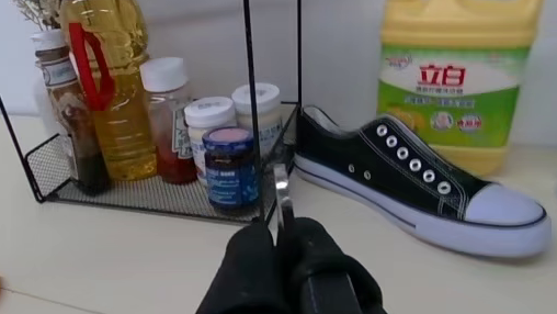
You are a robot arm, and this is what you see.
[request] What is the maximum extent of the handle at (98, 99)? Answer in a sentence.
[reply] The longest side of the handle at (98, 99) is approximately 0.093 m.
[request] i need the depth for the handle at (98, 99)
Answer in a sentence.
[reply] From the look of it, the handle at (98, 99) is 0.488 m from the camera.
